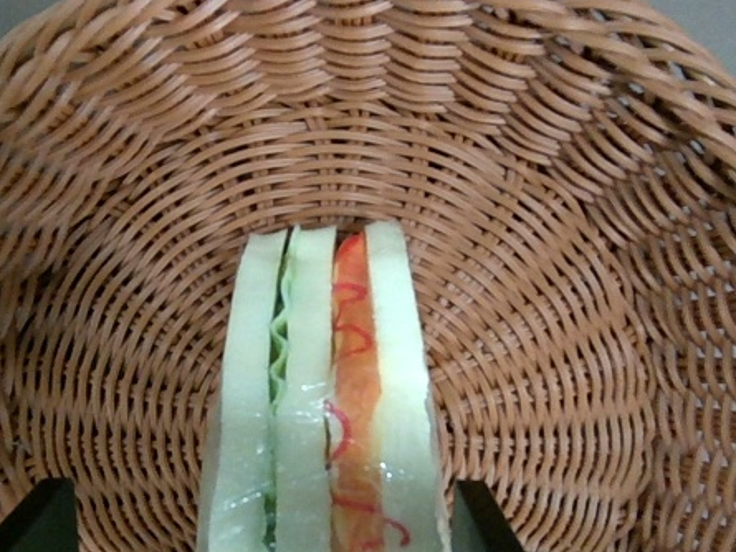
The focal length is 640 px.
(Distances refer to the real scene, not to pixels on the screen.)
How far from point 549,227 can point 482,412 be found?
0.065 meters

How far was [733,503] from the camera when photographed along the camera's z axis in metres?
0.204

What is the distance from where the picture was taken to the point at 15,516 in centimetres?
12.3

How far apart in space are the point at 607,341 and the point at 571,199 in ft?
0.158

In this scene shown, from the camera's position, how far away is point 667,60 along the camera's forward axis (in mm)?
165

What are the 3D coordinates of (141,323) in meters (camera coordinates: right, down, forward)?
(-0.074, 0.015, 0.204)

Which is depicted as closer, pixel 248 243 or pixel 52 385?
pixel 248 243

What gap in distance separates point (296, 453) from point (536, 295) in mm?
105

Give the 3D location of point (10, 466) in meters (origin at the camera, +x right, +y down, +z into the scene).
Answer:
(-0.122, 0.065, 0.209)

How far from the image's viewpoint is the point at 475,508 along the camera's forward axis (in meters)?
0.134

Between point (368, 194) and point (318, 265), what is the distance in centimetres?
3.9

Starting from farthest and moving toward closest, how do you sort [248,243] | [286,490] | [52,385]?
[52,385], [248,243], [286,490]

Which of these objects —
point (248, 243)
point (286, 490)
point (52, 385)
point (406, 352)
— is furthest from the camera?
point (52, 385)

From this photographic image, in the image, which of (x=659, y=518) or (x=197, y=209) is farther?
(x=659, y=518)

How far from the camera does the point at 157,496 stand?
213mm

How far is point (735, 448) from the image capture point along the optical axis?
8.00 inches

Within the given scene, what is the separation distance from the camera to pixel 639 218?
19.9cm

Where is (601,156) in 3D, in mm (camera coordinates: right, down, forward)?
(67, -35, 193)

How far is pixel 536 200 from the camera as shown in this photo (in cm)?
20.8

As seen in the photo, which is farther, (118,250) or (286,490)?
(118,250)

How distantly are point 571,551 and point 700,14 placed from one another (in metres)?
0.187

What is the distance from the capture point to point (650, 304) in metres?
0.216

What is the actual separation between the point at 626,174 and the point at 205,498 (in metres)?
0.147
